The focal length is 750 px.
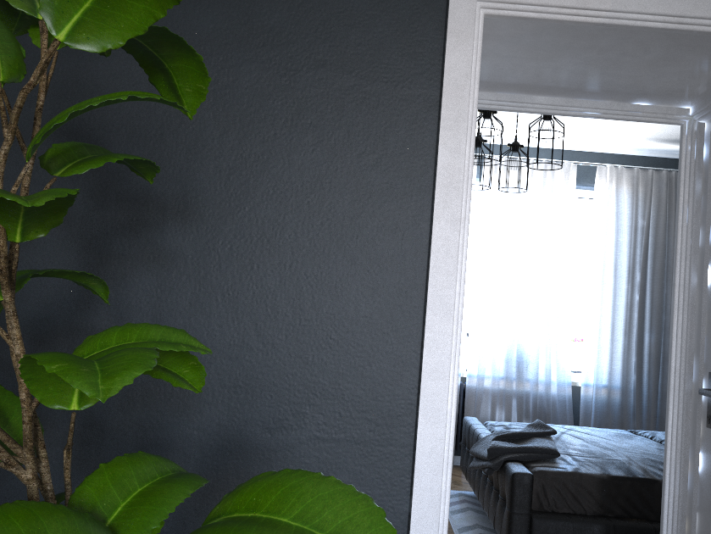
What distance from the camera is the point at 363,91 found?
6.99 feet

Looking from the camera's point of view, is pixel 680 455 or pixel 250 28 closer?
pixel 250 28

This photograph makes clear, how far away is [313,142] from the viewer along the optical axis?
6.97ft

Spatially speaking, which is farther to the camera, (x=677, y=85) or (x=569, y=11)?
(x=677, y=85)

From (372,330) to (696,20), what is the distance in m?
1.27

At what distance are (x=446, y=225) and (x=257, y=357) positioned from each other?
2.09ft

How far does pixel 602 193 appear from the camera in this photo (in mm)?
6666

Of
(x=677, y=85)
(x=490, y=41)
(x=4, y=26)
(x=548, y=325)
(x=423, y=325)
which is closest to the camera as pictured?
(x=4, y=26)

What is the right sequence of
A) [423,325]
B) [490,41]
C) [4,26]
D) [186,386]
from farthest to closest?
[490,41] > [423,325] > [186,386] > [4,26]

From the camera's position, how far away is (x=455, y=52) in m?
2.09

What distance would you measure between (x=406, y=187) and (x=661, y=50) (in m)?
1.04

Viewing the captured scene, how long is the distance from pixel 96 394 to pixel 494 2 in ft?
5.63

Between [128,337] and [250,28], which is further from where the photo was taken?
[250,28]

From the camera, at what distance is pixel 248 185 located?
2121 millimetres

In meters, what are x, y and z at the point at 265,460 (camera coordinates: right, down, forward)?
(-0.25, 0.53, 2.07)

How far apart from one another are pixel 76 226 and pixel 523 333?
16.4 feet

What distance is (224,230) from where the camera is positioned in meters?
2.11

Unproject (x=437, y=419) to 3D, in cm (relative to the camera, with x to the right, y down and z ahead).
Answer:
(22, 41, 203)

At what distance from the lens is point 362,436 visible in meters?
2.07

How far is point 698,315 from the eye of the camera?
294 cm

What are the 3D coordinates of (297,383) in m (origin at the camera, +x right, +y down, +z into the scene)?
(-0.16, 0.32, 2.08)

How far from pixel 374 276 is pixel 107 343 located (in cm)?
111

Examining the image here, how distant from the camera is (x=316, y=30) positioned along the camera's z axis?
2145mm
